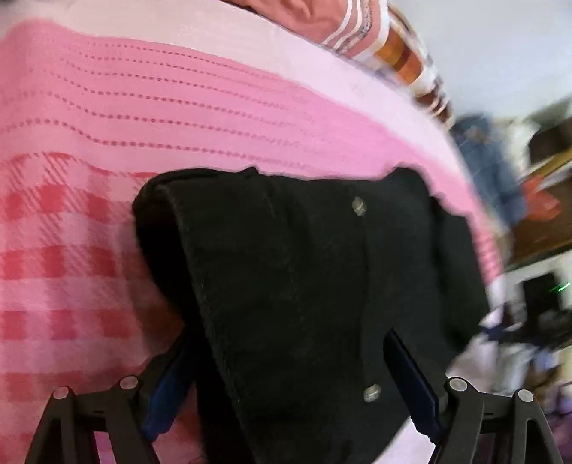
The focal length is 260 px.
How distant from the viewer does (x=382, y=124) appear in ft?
1.181

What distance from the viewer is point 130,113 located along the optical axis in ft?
0.429

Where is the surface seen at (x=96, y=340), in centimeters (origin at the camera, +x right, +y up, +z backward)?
(-8.3, -4.4, -8.6)

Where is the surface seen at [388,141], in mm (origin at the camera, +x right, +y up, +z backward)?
(146, 134, -348)

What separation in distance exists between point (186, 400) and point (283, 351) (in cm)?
5.7

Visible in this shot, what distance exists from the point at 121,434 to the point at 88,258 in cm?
8.1

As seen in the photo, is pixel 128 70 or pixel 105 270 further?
pixel 128 70

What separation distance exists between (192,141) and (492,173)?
1172 millimetres

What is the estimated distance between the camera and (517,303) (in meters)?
0.295

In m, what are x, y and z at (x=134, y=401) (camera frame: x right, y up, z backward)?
(-0.046, -0.049, -0.057)

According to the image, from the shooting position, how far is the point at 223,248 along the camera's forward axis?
0.089 m

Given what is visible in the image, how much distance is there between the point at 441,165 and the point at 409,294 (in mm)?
463

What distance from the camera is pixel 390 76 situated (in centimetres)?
44.4

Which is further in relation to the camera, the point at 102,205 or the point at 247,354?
the point at 102,205

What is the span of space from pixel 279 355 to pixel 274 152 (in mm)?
147

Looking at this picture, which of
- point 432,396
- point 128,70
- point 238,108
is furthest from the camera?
point 238,108

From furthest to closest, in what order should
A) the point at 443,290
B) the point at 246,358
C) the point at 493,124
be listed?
the point at 493,124 > the point at 443,290 > the point at 246,358

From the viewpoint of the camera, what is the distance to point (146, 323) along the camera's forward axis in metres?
0.103

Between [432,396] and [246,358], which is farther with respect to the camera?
[246,358]

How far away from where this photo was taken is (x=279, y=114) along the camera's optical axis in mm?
215

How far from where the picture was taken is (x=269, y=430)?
8.1cm

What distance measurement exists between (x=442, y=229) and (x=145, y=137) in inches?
13.22

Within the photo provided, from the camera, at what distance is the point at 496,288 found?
59.4cm
